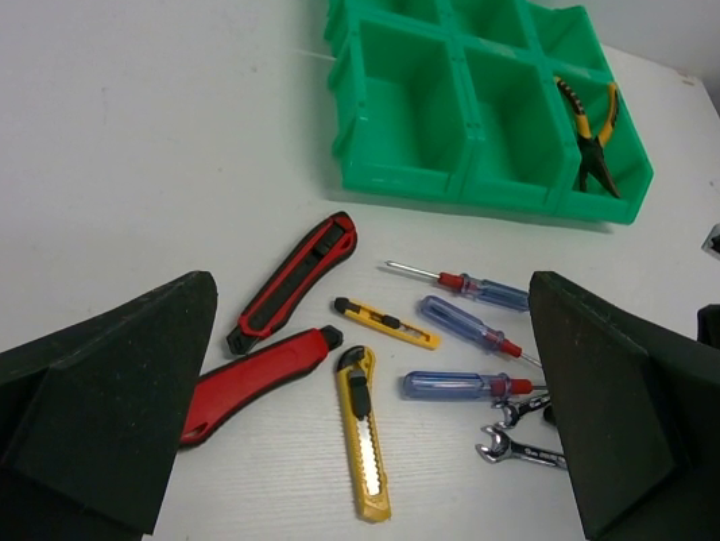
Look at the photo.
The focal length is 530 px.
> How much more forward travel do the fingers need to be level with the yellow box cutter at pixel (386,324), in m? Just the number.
0.136
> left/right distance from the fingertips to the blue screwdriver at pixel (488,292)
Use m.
right 0.099
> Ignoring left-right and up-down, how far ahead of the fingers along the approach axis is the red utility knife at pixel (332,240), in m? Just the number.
0.195
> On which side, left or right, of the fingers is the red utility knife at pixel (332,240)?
left
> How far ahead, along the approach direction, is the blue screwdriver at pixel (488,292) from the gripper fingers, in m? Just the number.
0.186
